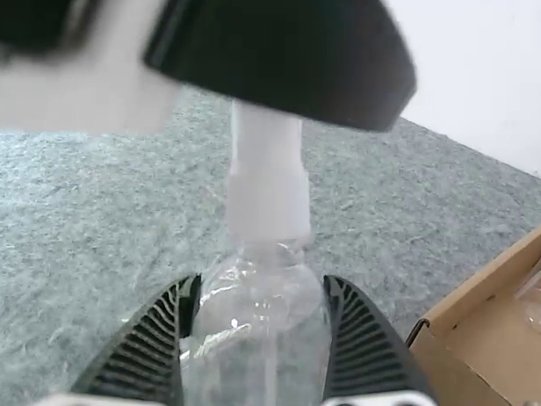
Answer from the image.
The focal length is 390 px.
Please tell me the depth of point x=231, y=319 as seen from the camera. 120 mm
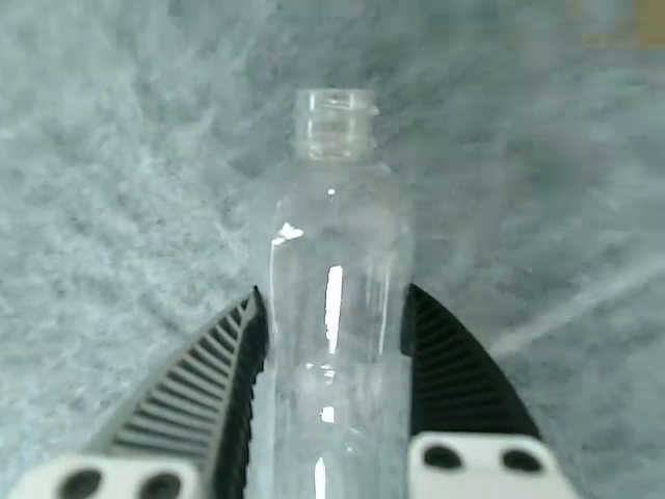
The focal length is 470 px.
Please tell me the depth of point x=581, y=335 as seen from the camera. 154 mm
